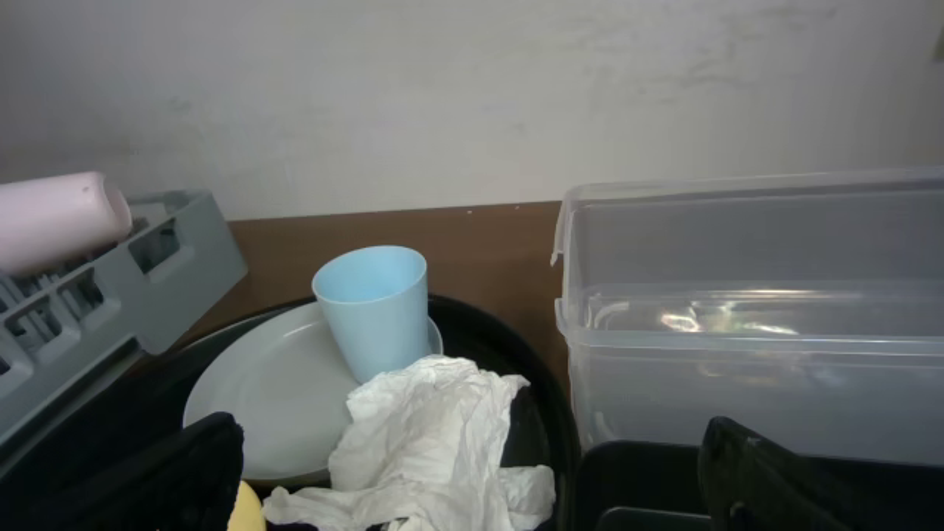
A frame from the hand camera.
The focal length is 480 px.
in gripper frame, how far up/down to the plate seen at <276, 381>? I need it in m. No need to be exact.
0.17 m down
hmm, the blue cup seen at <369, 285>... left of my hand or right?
left
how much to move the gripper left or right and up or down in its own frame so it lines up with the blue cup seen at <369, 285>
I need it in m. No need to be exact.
0.07 m left, 0.09 m down
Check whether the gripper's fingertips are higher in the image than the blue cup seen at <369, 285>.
no
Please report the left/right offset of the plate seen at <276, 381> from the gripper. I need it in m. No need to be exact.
0.15 m left
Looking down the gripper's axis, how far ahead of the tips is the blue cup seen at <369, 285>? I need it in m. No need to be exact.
0.24 m
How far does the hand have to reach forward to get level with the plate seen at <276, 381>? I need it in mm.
230 mm
